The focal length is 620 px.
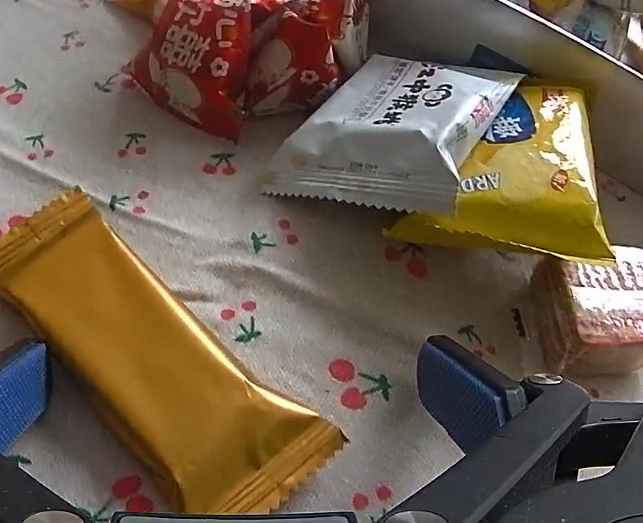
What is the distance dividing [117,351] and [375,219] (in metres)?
0.088

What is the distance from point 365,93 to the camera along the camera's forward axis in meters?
0.198

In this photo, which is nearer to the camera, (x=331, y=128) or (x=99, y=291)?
(x=99, y=291)

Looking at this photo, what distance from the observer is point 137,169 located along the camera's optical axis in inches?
7.53

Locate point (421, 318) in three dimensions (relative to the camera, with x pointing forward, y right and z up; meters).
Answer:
(0.177, 0.029, -0.017)

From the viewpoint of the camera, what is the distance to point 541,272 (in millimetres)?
183

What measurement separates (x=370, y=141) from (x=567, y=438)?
0.113m

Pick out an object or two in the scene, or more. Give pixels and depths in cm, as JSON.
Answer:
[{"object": "gold bar", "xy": [153, 370], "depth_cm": 14.2}, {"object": "open box", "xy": [587, 100], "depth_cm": 21.1}]

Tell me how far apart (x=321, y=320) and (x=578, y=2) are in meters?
0.198

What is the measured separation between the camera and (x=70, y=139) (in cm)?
19.4

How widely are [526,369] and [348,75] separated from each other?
0.378 ft

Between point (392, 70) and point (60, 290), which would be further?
point (392, 70)

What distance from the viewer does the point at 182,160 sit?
197 millimetres

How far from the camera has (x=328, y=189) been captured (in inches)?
7.06

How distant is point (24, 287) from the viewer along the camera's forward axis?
0.150 meters

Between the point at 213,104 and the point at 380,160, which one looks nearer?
the point at 380,160

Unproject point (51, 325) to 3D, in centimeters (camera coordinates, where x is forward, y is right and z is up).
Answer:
(14.5, -6.7, -1.7)

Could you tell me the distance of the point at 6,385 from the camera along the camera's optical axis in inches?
4.02
